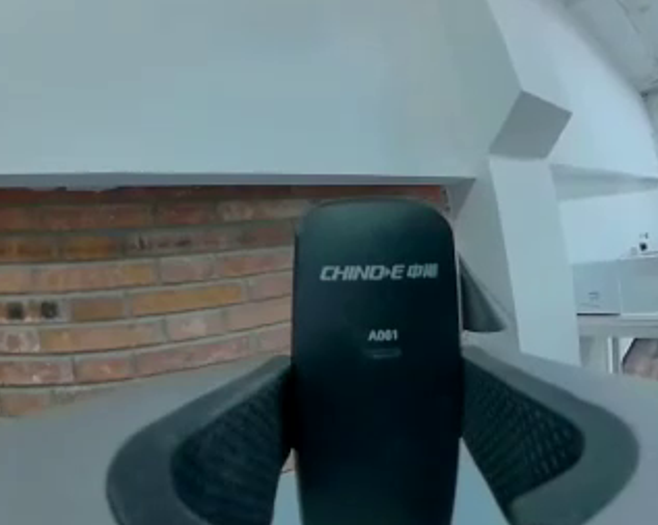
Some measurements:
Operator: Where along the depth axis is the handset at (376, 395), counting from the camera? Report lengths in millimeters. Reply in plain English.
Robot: The camera is 108 mm from the handset at (376, 395).
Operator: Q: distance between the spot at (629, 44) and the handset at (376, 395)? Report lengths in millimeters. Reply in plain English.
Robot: Roughly 4598 mm.
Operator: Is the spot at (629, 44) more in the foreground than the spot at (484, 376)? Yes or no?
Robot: no
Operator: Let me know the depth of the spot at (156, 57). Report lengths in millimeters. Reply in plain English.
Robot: Roughly 463 mm.
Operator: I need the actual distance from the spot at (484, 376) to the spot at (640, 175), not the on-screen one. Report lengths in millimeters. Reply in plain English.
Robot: About 3699 mm.
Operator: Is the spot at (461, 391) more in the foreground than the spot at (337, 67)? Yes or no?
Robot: yes
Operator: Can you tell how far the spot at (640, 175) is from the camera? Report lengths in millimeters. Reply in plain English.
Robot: The camera is 2122 mm from the spot at (640, 175).
